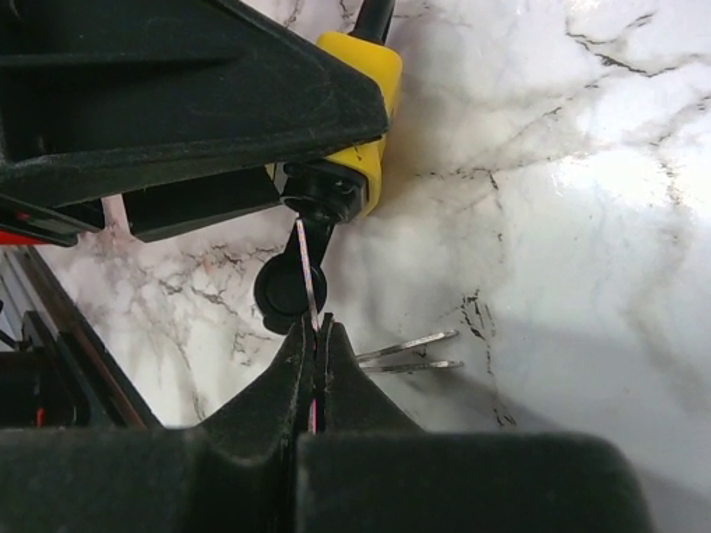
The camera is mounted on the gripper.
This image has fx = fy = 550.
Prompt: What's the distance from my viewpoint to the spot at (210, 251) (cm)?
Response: around 25.9 centimetres

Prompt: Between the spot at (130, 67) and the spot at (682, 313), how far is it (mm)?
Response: around 124 millimetres

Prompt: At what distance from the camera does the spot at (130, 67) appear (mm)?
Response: around 114 millimetres

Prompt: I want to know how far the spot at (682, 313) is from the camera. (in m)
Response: around 0.110 metres

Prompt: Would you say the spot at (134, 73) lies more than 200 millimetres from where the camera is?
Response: no

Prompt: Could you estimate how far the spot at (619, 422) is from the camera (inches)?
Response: around 4.6 inches

